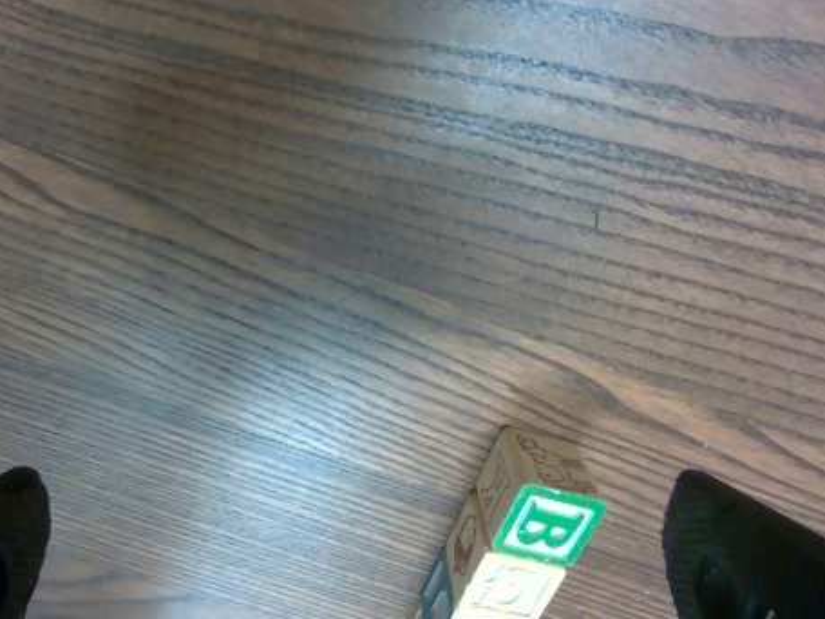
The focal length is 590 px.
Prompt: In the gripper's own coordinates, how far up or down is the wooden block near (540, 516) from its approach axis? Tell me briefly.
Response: Approximately 75mm down.

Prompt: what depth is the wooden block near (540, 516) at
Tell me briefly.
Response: 188mm from the camera.

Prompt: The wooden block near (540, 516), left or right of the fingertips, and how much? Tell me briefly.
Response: From here, 62mm to the right.

